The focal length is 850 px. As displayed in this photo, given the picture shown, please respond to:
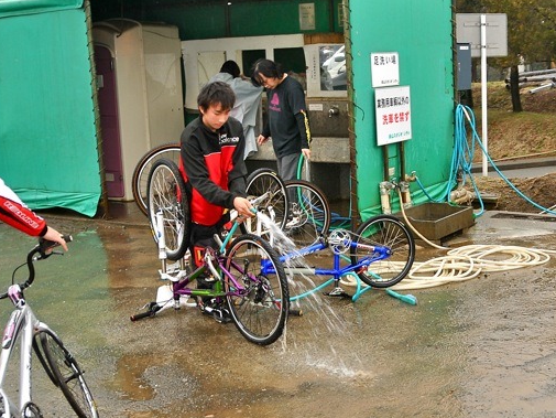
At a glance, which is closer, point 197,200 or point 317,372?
point 317,372

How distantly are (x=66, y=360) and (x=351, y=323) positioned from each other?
2.37 meters

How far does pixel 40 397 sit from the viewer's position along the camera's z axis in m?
5.32

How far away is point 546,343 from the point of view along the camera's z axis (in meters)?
5.51

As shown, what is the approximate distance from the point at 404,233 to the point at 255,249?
1719 millimetres

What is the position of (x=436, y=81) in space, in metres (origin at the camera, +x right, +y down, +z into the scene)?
(1.94, -1.57, 10.33)

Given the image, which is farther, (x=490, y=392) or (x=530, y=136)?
(x=530, y=136)

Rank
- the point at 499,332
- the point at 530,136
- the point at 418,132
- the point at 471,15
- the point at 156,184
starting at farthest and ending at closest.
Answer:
the point at 530,136 → the point at 471,15 → the point at 418,132 → the point at 156,184 → the point at 499,332

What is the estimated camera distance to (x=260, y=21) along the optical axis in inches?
439

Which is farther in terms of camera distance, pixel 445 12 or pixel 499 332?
pixel 445 12

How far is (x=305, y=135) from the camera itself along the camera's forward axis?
8891 millimetres

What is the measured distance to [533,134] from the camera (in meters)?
25.1

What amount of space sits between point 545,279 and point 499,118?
21.7 meters

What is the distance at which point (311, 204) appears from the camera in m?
8.57

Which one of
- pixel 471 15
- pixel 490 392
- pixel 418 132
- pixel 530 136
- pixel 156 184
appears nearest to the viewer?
pixel 490 392

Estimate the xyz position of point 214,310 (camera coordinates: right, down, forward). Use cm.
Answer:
(-46, 75, 639)

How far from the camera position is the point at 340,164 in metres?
10.4

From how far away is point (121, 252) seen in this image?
9.26m

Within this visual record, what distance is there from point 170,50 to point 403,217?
4.60 m

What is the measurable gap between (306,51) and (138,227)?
9.61 ft

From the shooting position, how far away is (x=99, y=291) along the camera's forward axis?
7730 millimetres

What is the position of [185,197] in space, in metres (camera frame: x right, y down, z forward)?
(-0.68, -0.08, 6.45)

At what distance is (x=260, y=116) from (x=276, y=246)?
4.02m
